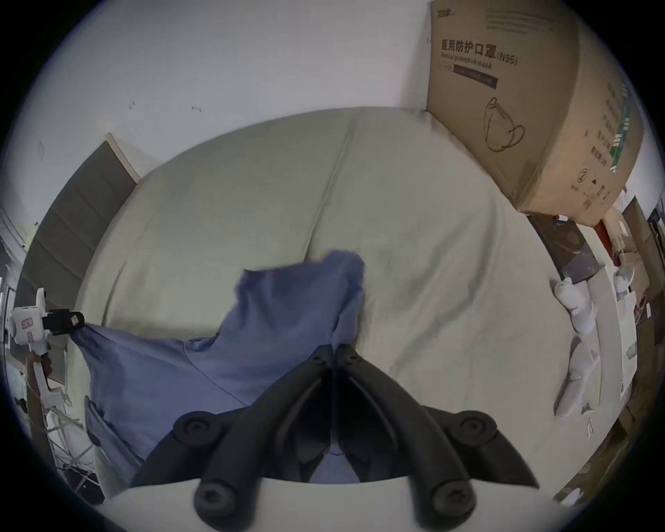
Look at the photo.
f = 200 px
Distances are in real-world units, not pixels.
Q: Report the point-to-point distance between the spot at 186,161 and the spot at 443,189.
A: 0.837 m.
Q: Give me the range from the camera to the spot at 186,161.
A: 0.545 m.
Q: Which is farther out, the spot at 274,121 or the spot at 443,189?
A: The spot at 274,121.
Q: What's the camera's distance to the spot at 229,262?
A: 0.265 m.
Q: Which is nearest the camera out of the spot at 354,189 and the spot at 225,351?
A: The spot at 225,351.
